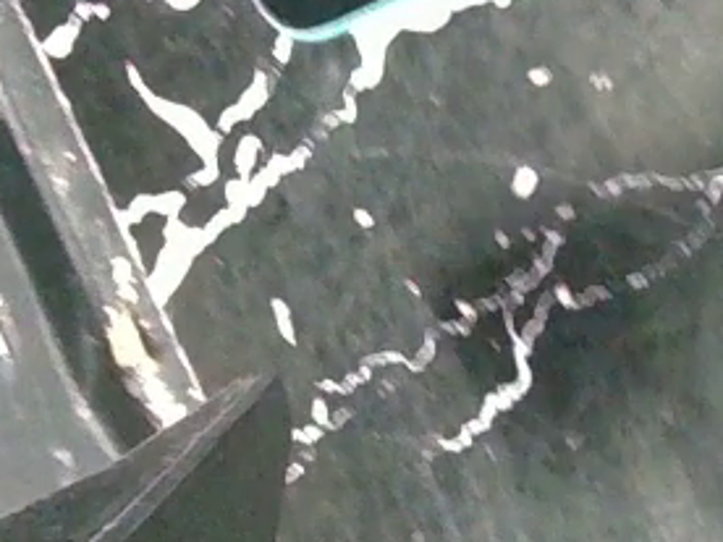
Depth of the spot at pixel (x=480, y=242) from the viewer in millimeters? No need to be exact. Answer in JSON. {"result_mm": 168}
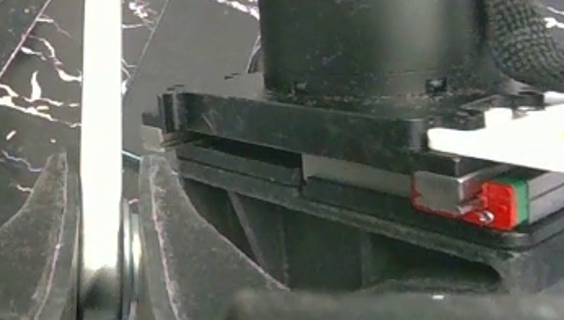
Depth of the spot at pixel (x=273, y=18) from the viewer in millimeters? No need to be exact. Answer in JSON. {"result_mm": 164}
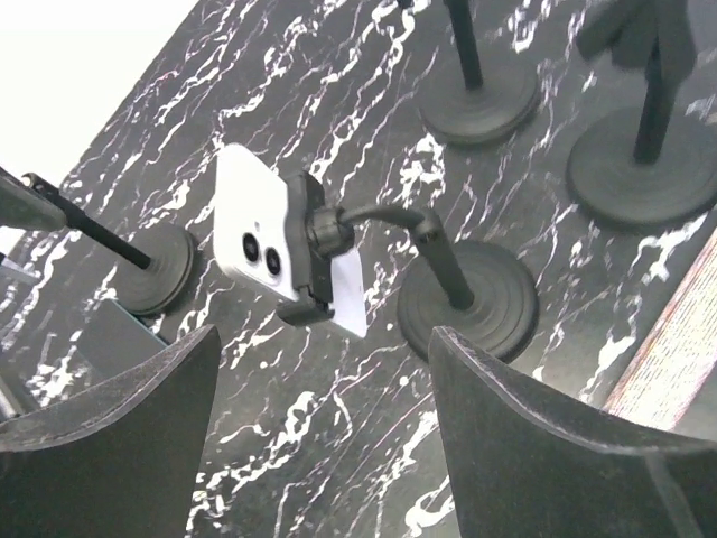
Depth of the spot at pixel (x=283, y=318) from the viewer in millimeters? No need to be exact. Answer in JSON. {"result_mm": 243}
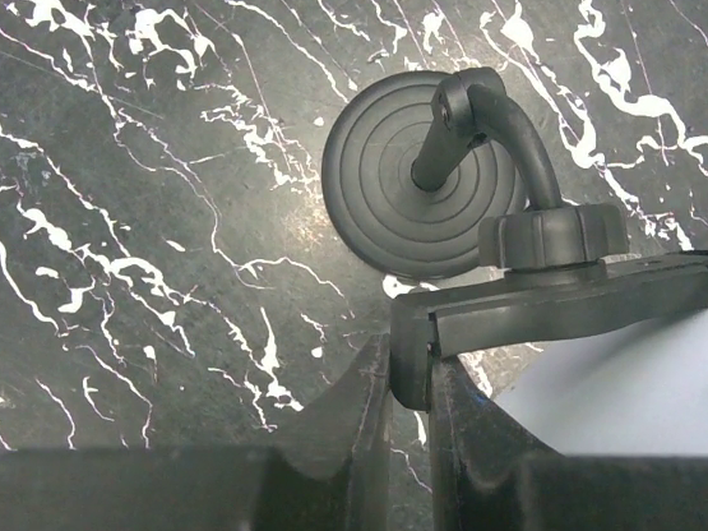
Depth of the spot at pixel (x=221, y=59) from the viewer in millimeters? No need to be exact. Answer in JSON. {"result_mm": 310}
